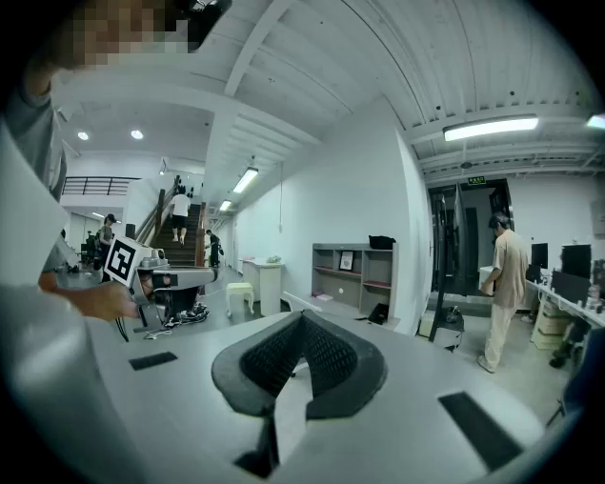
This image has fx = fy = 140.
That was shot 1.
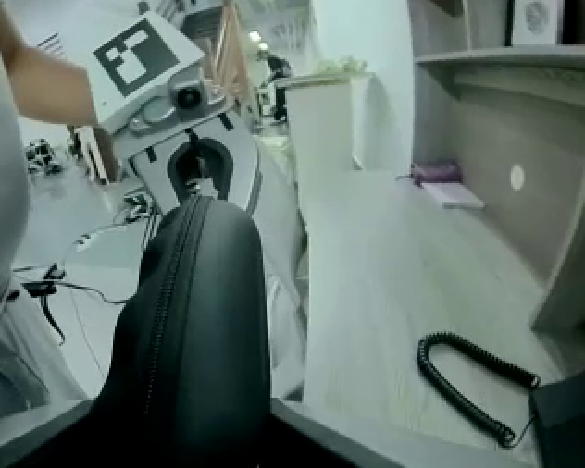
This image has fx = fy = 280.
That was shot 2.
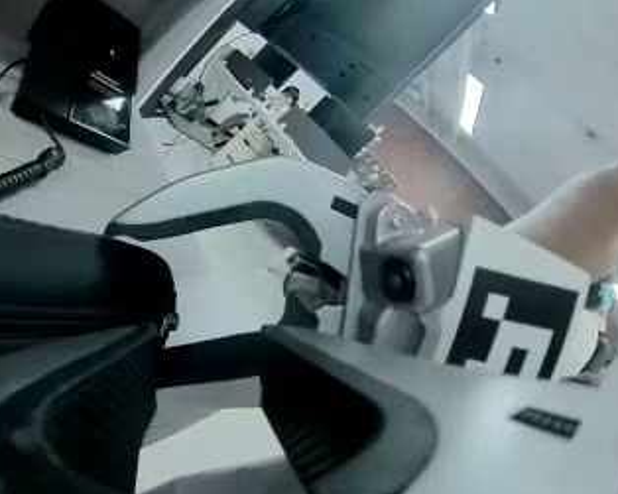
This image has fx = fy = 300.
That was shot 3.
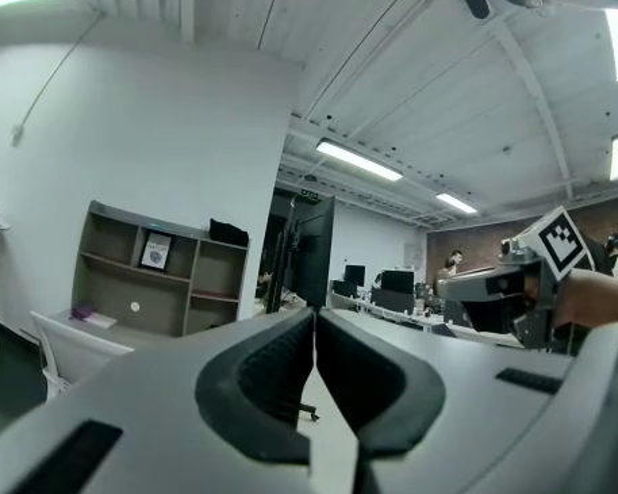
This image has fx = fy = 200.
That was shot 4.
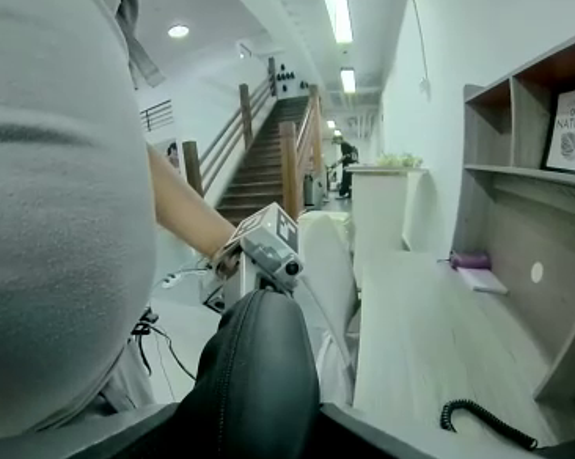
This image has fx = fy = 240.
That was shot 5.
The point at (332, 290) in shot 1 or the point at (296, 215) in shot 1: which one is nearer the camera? the point at (332, 290) in shot 1
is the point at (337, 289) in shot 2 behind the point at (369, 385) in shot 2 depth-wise yes
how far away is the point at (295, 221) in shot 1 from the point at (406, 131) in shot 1 6.9 feet
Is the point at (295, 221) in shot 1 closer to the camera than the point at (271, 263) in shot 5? no
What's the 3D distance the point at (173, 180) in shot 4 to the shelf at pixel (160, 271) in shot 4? 1.7 feet
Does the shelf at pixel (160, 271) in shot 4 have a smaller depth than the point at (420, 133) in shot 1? yes
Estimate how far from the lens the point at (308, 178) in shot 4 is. 11.7 feet
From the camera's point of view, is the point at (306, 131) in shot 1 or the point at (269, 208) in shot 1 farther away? the point at (269, 208) in shot 1
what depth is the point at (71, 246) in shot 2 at 5.1 feet
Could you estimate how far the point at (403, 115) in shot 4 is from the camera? 6.0 feet
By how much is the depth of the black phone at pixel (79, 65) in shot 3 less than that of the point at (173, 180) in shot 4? 2.8 feet
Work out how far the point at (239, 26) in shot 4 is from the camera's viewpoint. 3.3 feet
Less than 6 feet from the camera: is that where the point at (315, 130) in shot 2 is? yes
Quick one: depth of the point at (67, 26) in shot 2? 8.1 feet
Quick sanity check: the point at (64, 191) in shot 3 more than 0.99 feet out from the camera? no
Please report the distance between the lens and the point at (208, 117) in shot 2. 0.7 feet
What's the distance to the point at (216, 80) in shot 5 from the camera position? 13.4 feet
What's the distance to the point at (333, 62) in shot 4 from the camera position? 4.4 feet
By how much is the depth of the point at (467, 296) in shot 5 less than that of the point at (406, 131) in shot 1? 2.9 feet
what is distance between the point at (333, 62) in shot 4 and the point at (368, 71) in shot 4 1.1 feet
